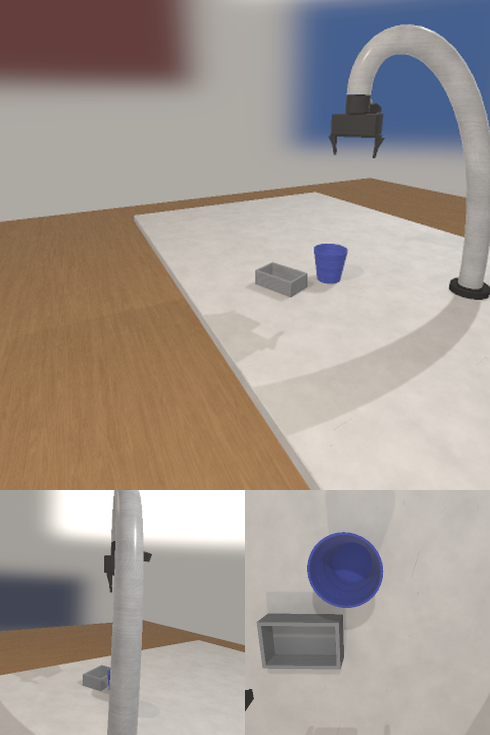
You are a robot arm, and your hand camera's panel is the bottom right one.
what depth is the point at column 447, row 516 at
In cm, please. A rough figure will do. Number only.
40
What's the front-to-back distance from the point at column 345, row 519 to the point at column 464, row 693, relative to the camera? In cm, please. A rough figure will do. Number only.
7
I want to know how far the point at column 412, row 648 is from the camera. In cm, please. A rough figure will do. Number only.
46
